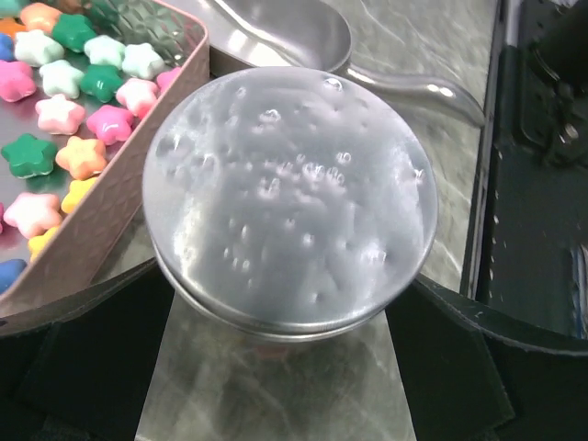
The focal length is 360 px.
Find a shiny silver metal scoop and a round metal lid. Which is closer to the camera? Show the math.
Shiny silver metal scoop: pixel (254, 32), depth ≈ 26.7 cm
Round metal lid: pixel (290, 192), depth ≈ 10.0 cm
Compare the depths: 10.0 < 26.7
Closer to the camera: round metal lid
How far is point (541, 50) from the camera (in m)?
0.30
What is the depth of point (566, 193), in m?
0.27
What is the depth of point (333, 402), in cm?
17.8
